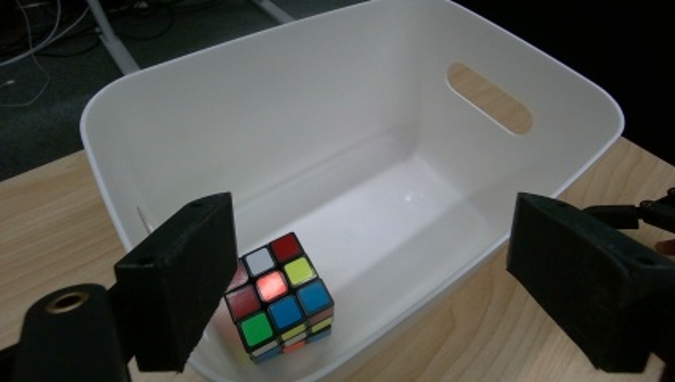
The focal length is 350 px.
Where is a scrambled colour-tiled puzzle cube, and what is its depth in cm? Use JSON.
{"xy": [277, 295], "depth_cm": 20.6}
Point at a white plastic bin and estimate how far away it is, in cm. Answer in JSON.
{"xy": [311, 116], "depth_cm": 29.2}
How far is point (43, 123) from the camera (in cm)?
122.2
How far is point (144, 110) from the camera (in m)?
0.196
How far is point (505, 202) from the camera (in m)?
0.293
